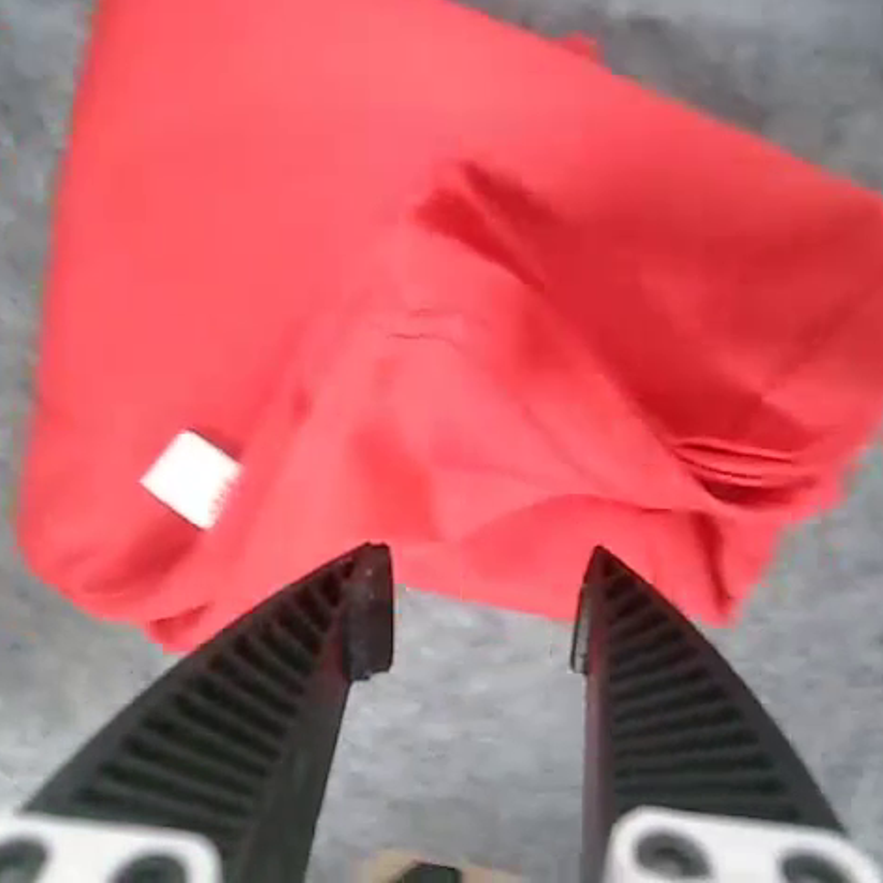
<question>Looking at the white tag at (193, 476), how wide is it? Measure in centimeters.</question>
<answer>Approximately 1.5 centimeters.</answer>
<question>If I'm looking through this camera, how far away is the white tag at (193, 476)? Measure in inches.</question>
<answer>Approximately 7.0 inches.</answer>
